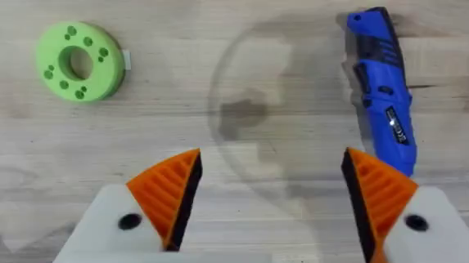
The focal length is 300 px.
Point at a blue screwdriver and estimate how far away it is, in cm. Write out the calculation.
Position in the image: (381, 98)
Edges: (363, 98), (406, 88)
Size in pixels = sqrt((406 - 363)**2 + (98 - 88)**2) = 44 px
True size ~ 4.8 cm
Depth = focal length * true size / size in pixels = 300 * 4.8 / 44 = 32.7 cm
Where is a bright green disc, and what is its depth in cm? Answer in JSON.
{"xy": [78, 60], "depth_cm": 35.0}
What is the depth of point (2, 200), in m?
0.394
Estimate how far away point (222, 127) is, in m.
0.376
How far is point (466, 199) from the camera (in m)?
0.410
